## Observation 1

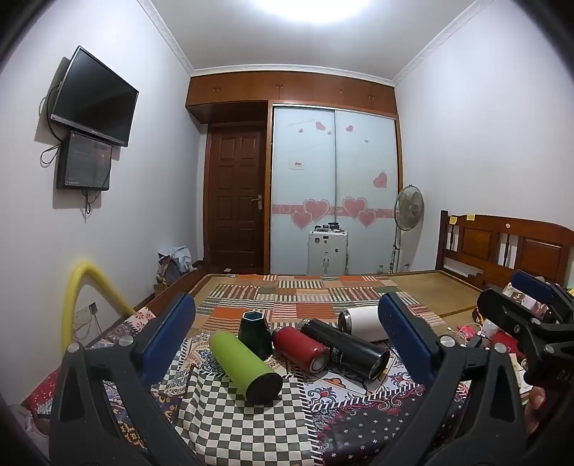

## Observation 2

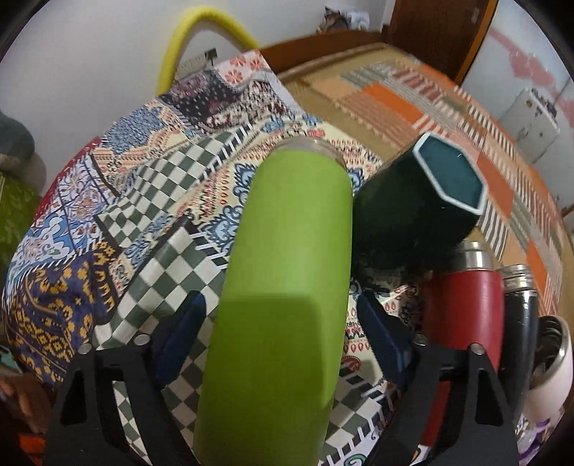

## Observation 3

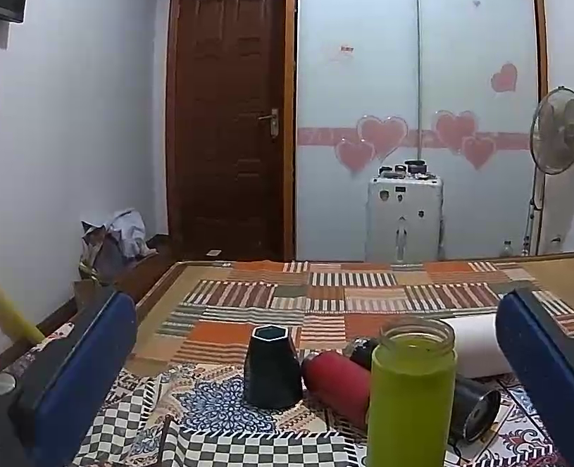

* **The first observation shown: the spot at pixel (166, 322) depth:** 8cm
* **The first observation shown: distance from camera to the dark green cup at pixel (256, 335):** 38cm
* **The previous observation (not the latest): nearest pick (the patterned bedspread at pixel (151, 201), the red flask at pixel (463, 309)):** the red flask
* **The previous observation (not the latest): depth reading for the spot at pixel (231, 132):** 21cm
